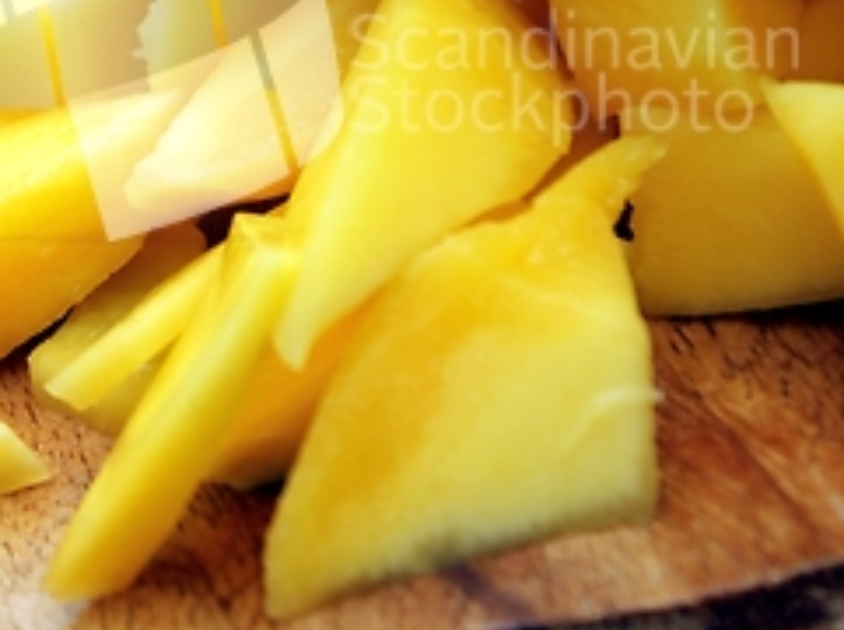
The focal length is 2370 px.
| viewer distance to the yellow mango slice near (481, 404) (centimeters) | 21 |
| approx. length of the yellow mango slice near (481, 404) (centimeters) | 5 |
